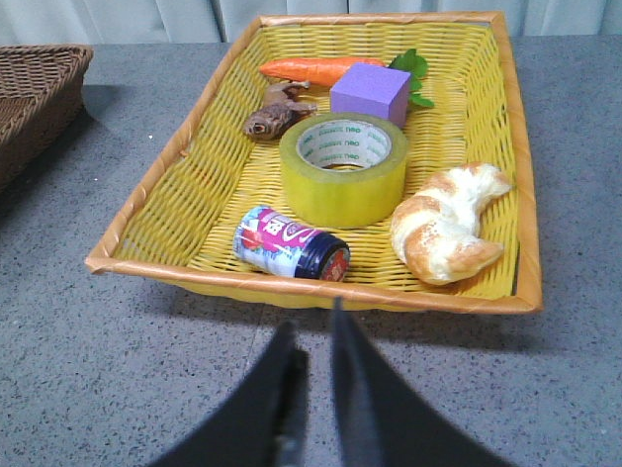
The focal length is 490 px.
Is the small can at pixel (290,245) nearer than 70 cm to the camera or not? -> Yes
Which one is farther, camera-wise: the spot at (478,370) or the spot at (191,456)? -> The spot at (478,370)
Quick one: depth of the carrot at pixel (312,67)? No need to be exact. -> 53 cm
What's the depth to the purple block at pixel (370,91)? No need to be exact. -> 45 cm
I need to know: is the brown toy frog at pixel (272,114) nearer the camera than the croissant at pixel (445,227) is? -> No
